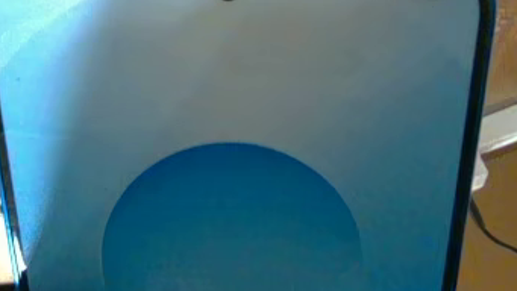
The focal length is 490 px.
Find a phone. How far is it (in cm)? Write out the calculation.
Position in the image: (235, 88)
Endpoints: (2, 194), (469, 194)
Apparent size = 469 - 2 = 467 px
Physical size ≈ 7.3 cm
Depth = focal length * physical size / apparent size = 490 * 7.3 / 467 = 7.7 cm
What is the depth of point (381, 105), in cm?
7.0
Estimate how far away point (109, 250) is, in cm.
8.1
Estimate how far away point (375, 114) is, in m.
0.070
